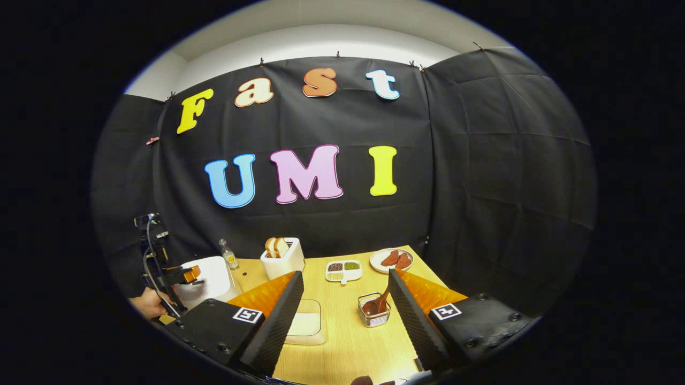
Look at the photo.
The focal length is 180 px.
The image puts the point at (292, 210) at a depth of 87.0 centimetres.
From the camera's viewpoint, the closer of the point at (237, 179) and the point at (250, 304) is the point at (250, 304).
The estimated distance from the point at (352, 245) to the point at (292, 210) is 40.4 centimetres.
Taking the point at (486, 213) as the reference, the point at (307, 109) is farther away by 14.9 centimetres.
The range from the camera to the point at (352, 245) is 94.7 centimetres.
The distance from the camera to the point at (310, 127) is 81.2 centimetres.
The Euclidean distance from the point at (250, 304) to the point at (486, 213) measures 96.1 centimetres.
